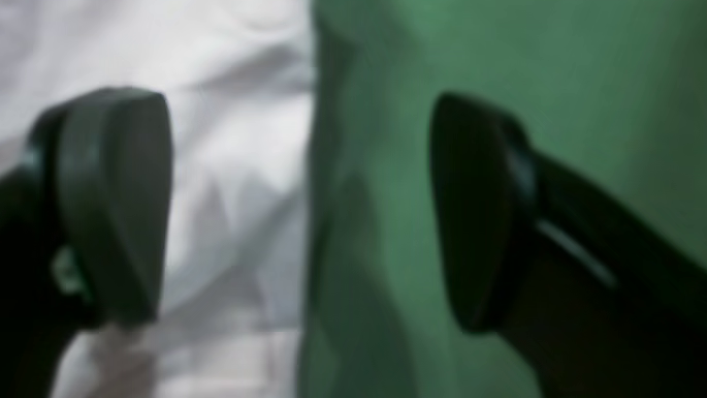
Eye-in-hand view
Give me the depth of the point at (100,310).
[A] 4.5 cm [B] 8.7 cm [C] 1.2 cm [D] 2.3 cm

[B]

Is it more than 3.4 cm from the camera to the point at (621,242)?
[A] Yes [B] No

[A]

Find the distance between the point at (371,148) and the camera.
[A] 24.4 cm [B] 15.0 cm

[B]

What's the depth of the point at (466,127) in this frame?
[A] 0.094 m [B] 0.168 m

[A]

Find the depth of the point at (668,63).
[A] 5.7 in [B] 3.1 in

[A]

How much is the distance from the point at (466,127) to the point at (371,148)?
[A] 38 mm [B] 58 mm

[B]

